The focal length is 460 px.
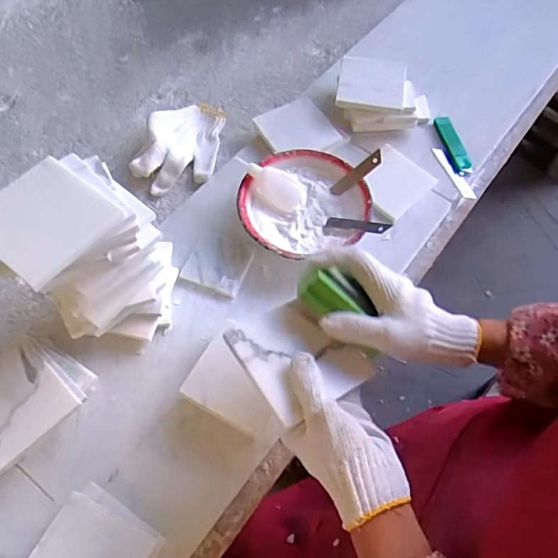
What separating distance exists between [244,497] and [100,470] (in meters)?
0.161

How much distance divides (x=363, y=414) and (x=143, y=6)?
909 mm

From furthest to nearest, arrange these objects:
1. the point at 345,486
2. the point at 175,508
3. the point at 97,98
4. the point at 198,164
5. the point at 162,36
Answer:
the point at 162,36 → the point at 97,98 → the point at 198,164 → the point at 175,508 → the point at 345,486

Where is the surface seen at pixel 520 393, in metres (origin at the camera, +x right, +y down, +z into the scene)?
(0.213, 0.103, 0.395)

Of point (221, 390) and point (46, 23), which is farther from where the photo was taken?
point (46, 23)

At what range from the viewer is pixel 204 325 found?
582mm

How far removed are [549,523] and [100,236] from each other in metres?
0.406

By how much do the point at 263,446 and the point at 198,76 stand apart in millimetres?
637

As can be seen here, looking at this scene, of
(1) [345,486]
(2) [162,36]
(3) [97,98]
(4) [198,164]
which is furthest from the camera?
(2) [162,36]

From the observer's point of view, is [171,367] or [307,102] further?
[307,102]

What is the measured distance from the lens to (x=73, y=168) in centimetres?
46.3

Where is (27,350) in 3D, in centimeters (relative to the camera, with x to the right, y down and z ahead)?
(-27.4, 8.2, 51.1)

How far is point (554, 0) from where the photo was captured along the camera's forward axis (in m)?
0.946

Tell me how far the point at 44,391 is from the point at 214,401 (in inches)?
7.06

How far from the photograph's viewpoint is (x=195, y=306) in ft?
1.955

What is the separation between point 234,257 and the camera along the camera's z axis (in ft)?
2.048

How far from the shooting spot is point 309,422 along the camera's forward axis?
14.02 inches

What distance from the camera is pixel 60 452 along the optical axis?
508mm

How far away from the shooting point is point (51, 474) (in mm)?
497

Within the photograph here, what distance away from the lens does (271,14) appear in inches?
36.19

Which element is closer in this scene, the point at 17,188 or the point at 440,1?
the point at 17,188

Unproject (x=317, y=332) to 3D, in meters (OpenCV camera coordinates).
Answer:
(0.036, 0.052, 0.422)

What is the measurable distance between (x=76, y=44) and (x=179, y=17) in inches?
7.66
